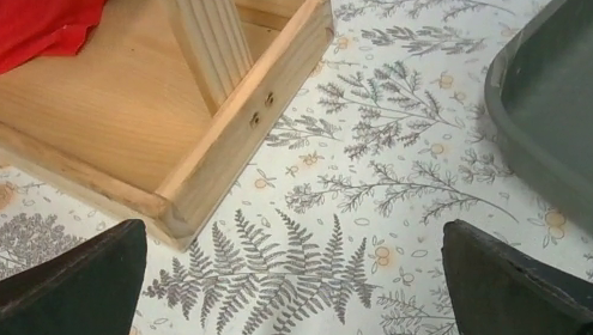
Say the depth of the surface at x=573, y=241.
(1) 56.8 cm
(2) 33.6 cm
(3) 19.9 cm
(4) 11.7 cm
2
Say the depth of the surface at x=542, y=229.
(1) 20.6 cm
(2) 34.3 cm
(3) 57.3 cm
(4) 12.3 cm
2
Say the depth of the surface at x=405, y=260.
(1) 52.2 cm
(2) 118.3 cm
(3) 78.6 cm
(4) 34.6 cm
4
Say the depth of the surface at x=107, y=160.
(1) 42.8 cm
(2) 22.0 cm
1
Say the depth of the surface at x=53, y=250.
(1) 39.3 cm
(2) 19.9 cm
1
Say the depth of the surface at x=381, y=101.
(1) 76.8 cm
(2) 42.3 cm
2
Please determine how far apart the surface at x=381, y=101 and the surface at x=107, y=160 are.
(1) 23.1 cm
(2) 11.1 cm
1
